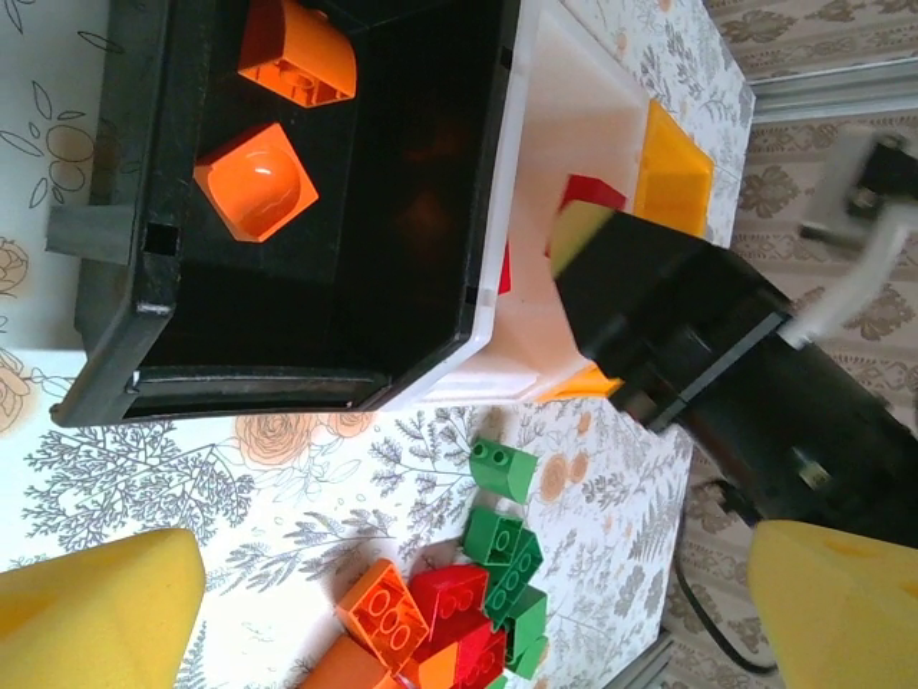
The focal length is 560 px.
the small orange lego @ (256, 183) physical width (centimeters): 3.4
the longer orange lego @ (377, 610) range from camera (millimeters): 283
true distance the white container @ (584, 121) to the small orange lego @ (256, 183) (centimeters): 17.9
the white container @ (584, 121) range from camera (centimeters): 29.7
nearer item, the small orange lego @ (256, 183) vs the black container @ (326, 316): small orange lego
